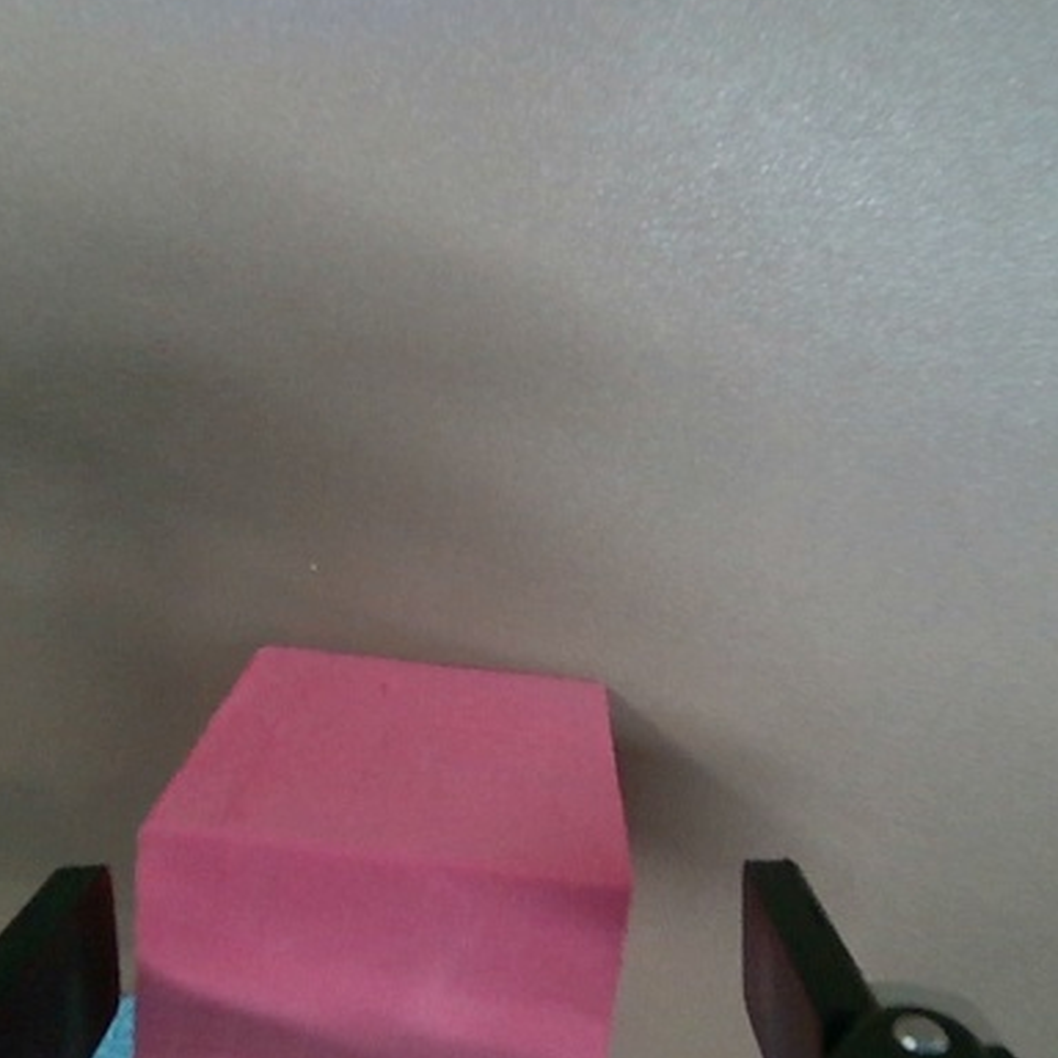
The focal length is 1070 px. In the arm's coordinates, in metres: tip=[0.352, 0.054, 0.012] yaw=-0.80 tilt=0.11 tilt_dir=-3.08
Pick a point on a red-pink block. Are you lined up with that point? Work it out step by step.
Red-pink block: at (387, 913)
Spot straight below the gripper: (432, 877)
Gap right in the image ≈ 0.001 m
Gap up in the image ≈ 0.020 m, ignoring height (the point only appears below the landing spot because of the viewpoint)
Image right, in the arm's axes = (cos(yaw), sin(yaw)) = (cos(-0.80), sin(-0.80)) = (0.697, -0.717)
Image up, in the arm's axes = (-sin(yaw), cos(yaw)) = (0.717, 0.697)
Move = gap right · image right + gap up · image up = 0.001 · (0.697, -0.717) + 0.020 · (0.717, 0.697) = (0.015, 0.013) m
New position = tip + move = (0.352, 0.054) + (0.015, 0.013) = (0.367, 0.067) m
Distance to move = √(0.015² + 0.013²) = 0.01985 m
Lined up (within 0.02 m)? 0.01985 < 0.02, so yes
